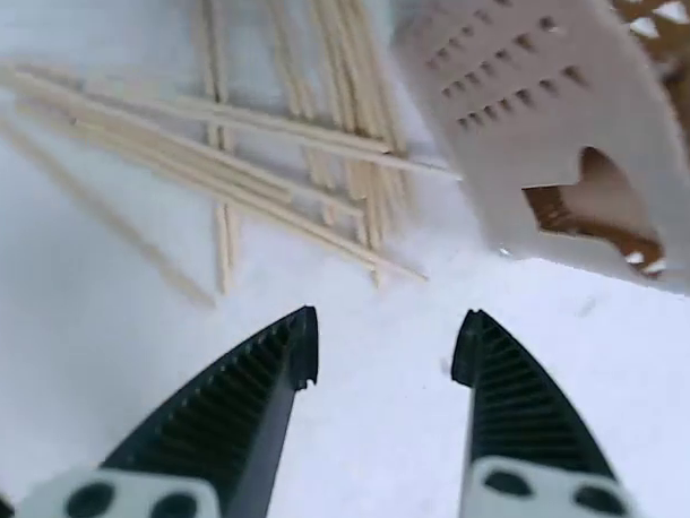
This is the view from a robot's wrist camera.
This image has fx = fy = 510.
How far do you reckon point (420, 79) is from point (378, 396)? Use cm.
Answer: 17.2
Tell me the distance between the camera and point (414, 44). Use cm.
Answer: 24.4
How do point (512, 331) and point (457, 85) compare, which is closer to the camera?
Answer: point (457, 85)
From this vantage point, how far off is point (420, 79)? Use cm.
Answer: 26.0
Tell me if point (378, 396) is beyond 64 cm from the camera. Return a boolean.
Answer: False
